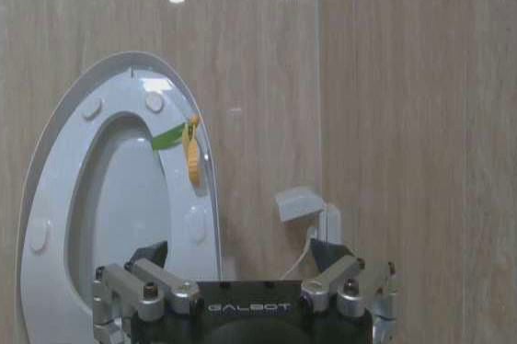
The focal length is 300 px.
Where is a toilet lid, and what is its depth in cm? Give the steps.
Location: (104, 197)
Opposite edges: (20, 208), (216, 195)
Span in pixels = √((216 − 20)² + (208 − 195)²) = 196 px
Actual span ≈ 38.2 cm
Depth = focal length × actual span / span in pixels = 300 × 38.2 / 196 = 58.5 cm
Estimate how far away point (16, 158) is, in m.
0.90
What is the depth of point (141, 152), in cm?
63.3
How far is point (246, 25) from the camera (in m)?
0.89
